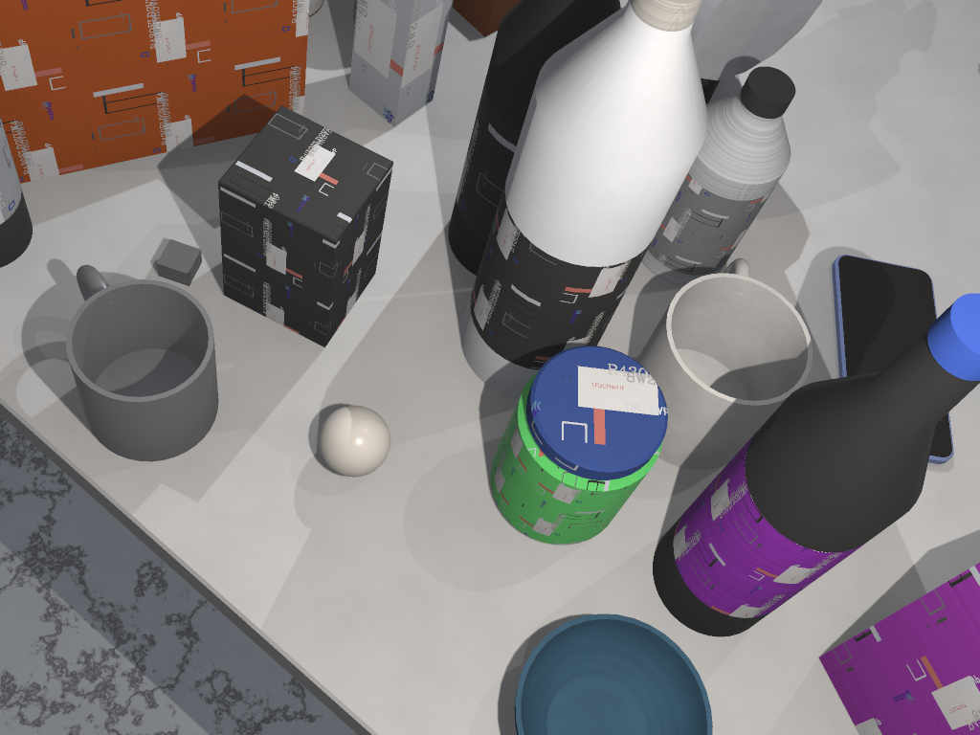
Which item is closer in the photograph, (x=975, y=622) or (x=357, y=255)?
(x=975, y=622)

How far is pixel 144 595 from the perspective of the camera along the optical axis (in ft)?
4.035

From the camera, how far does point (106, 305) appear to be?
624 mm

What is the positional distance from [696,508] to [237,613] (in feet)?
0.867

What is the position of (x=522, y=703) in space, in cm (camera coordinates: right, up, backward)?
(1.7, -18.2, -59.5)

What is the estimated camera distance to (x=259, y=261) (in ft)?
2.170

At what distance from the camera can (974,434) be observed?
2.527ft

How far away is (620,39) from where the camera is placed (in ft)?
1.616

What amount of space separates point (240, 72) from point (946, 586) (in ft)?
1.727

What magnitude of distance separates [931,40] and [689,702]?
0.656 m

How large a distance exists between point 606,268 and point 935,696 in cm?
28.2

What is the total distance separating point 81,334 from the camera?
0.616m

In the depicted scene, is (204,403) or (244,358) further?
(244,358)

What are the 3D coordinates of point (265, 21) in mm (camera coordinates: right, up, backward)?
(-142, 219, -696)

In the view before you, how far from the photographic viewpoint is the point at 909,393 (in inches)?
17.80

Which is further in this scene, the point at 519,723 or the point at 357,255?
the point at 357,255

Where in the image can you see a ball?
(354, 440)

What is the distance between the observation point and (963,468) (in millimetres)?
755
